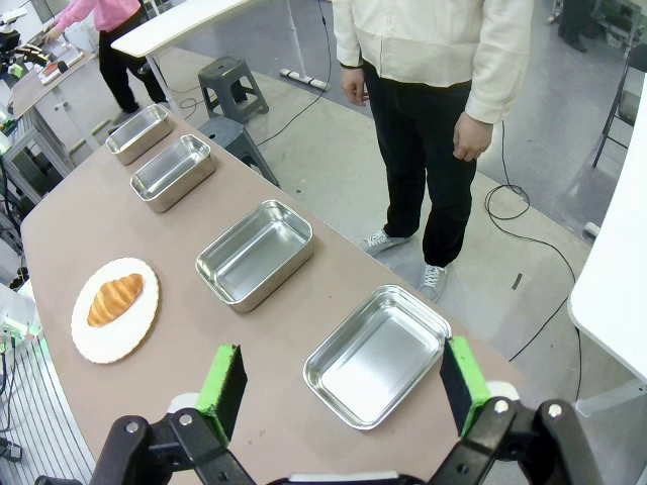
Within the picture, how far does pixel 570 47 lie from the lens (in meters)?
2.389

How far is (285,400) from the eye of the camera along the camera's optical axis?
49.1cm

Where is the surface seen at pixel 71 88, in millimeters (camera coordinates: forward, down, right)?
(3700, -2170, -3382)

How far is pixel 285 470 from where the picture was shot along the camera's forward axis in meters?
0.435

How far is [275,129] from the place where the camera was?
2.275 metres

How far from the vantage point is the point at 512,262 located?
1.487 m

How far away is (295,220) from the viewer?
612mm

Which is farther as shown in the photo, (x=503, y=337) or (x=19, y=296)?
(x=503, y=337)

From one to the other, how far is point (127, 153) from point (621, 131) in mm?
2741

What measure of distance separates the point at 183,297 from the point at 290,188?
142.6cm

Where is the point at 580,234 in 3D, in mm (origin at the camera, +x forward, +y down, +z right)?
(1481, -76, 1260)

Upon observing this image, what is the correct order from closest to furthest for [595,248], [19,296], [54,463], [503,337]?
[595,248] → [54,463] → [19,296] → [503,337]

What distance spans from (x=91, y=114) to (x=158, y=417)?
3704 millimetres

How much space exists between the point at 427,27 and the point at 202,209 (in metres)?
0.591

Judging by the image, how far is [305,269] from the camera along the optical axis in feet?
1.976

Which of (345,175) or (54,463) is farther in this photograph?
(345,175)

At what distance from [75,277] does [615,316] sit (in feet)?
3.505

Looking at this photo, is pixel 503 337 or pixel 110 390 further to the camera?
pixel 503 337

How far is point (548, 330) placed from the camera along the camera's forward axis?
1296 mm

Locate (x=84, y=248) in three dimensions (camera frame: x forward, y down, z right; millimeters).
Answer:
(733, -6, -566)

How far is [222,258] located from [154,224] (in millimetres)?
225

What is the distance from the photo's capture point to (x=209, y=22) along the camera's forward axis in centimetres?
145.8

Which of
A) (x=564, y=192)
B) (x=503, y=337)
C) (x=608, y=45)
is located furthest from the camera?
(x=608, y=45)
